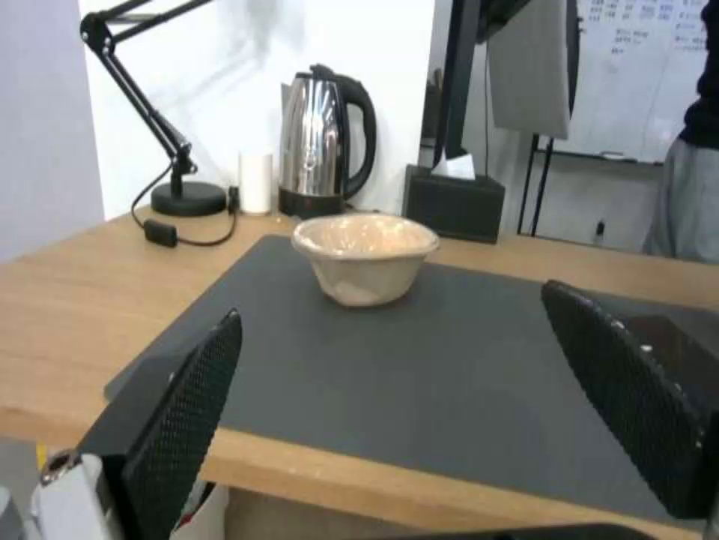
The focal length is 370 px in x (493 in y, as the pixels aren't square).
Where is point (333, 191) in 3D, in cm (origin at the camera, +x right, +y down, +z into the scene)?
(-5.4, -13.2, 78.5)

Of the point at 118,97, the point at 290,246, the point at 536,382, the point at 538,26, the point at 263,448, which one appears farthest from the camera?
the point at 538,26

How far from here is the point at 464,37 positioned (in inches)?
35.00

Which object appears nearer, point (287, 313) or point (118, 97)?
point (287, 313)

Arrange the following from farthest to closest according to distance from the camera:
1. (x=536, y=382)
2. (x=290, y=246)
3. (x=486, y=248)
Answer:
1. (x=486, y=248)
2. (x=290, y=246)
3. (x=536, y=382)

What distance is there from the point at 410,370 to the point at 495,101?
2017mm

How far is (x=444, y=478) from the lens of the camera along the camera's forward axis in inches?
10.14

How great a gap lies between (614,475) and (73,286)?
0.567 meters

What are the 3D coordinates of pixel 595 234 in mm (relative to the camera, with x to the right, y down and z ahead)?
(1855, -234, 2848)

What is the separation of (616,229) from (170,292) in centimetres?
326.5

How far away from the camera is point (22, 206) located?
802mm

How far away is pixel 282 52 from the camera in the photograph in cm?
84.3

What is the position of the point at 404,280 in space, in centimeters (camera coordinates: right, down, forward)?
(5.8, 0.6, 45.9)

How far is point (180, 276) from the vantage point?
1.583ft

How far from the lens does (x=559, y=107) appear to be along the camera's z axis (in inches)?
65.05

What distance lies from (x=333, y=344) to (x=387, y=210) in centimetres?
55.9

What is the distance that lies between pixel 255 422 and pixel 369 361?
0.127 m

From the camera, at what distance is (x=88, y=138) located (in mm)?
919

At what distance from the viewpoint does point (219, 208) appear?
75.4cm

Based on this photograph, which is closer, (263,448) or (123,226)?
(263,448)

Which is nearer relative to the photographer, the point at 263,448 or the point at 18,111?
the point at 263,448

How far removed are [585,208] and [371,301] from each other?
2.964 metres

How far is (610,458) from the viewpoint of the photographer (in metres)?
0.297
